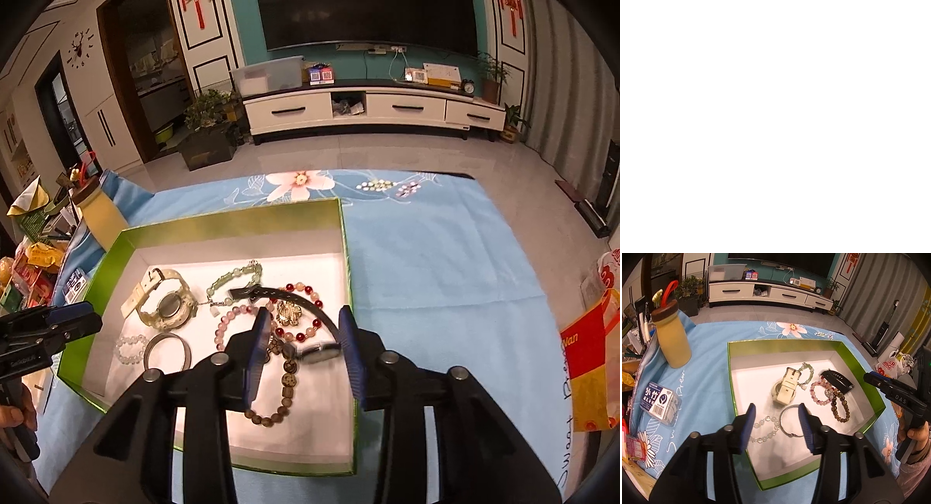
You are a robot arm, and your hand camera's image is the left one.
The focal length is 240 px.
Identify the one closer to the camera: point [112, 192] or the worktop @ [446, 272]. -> worktop @ [446, 272]
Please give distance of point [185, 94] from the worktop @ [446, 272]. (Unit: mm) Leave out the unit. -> 3910
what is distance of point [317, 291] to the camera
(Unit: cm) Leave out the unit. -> 22.8
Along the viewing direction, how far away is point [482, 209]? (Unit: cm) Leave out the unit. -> 27.5
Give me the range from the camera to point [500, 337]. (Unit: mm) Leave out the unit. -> 160
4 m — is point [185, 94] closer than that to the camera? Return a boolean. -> true
